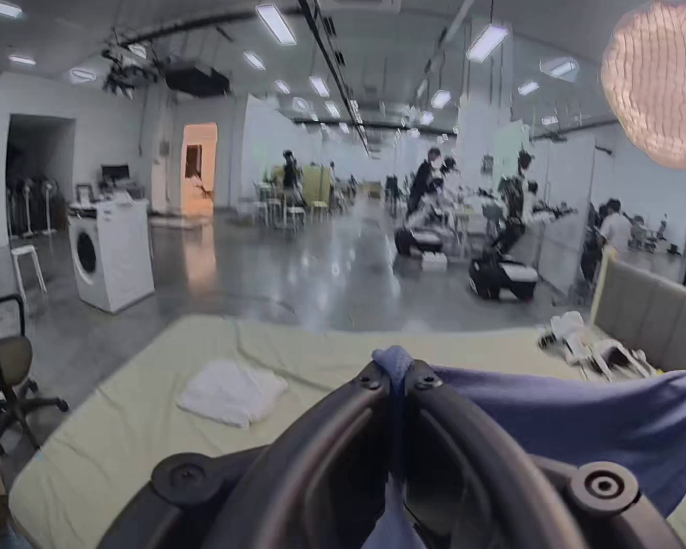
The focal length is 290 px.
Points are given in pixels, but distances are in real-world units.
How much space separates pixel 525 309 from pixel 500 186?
1.312 metres

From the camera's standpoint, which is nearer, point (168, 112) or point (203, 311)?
point (203, 311)

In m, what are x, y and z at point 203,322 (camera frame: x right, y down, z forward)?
(-0.616, 0.217, 1.206)

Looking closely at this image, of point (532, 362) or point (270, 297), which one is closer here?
point (532, 362)

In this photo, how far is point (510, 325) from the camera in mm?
2171

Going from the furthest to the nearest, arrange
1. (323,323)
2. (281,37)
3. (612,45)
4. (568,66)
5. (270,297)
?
(568,66) > (281,37) > (270,297) > (323,323) > (612,45)

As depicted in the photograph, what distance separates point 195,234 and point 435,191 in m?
4.255

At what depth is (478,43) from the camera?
10.381 ft

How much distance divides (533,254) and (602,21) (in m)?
5.482

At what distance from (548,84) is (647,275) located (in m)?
8.973

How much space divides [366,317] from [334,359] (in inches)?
56.08

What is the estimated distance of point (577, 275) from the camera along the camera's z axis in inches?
94.59

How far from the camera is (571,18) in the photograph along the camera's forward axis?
3017mm

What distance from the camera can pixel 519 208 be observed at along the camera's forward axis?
2445 millimetres

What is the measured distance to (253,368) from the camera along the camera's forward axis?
3.010ft

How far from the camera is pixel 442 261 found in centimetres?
360.4

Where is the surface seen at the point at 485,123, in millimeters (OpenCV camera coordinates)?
(3018, -3296, 5227)

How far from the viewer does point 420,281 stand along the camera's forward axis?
326.1cm

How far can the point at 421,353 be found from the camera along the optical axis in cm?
103.7

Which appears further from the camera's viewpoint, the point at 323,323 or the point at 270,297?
the point at 270,297

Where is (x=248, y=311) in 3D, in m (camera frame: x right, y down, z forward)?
(-0.793, 0.320, 2.398)

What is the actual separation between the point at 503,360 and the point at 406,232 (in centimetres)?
333.9

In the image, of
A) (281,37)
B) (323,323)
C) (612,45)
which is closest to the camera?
(612,45)
